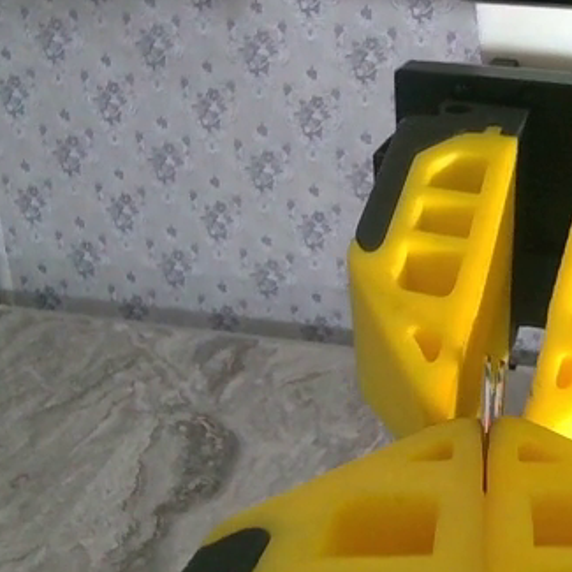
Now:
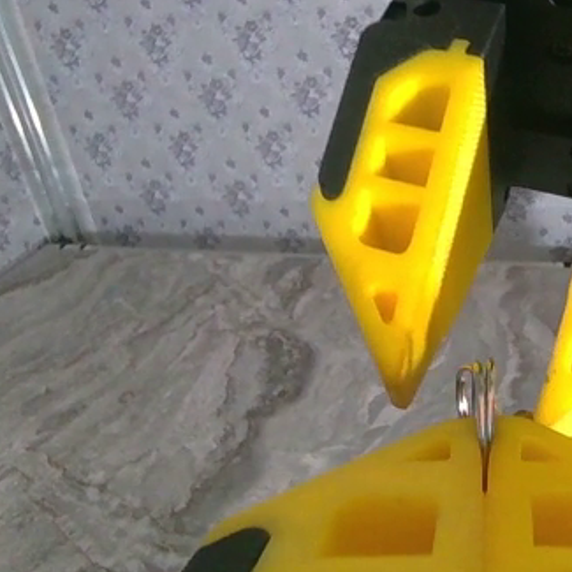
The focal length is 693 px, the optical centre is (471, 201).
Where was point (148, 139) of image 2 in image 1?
[87, 198]
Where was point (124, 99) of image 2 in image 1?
[66, 154]
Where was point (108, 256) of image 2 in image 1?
[22, 318]
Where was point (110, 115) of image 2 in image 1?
[48, 168]
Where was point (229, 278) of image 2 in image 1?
[154, 354]
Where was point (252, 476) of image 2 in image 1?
out of view
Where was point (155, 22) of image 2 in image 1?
[113, 79]
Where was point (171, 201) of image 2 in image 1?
[101, 265]
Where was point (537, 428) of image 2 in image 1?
on the gripper
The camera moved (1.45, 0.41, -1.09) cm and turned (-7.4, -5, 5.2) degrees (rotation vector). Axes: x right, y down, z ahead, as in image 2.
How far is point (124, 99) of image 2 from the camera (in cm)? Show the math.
Match in image 1: (66, 154)
Lens distortion: small
With the camera's turn undone = (66, 154) rotated by (7.4, 5, -5.2) degrees = (132, 100)
Disparity in x = 132 - 124 = 8 px, too small to triangulate
Depth by eye ≈ 82.5 cm
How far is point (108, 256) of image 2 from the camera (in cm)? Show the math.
Match in image 1: (22, 318)
Lens distortion: too large to triangulate
Depth by eye ≈ 81.0 cm
